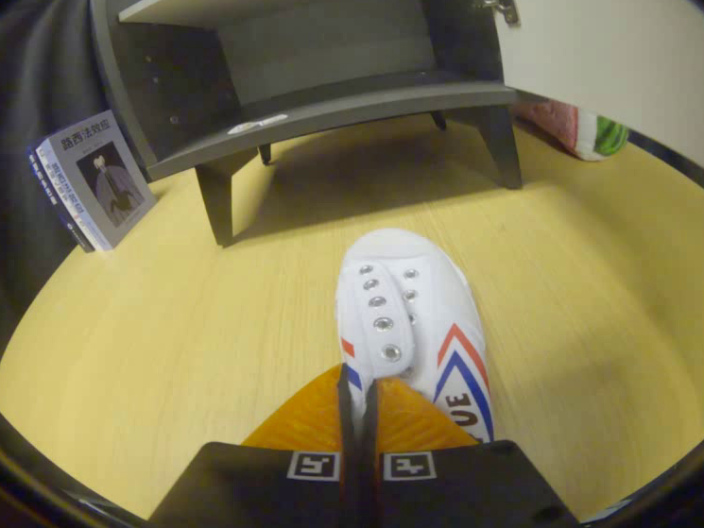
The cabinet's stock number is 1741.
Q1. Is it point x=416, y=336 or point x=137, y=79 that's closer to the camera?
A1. point x=416, y=336

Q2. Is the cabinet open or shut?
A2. The cabinet is open.

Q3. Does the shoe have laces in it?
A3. No, it doesn't.

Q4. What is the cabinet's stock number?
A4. The cabinet's stock number is 1741.

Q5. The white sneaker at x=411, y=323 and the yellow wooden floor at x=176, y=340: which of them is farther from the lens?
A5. the yellow wooden floor

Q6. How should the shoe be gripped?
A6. Grip it gently by its upper so the canvas isn't crushed.

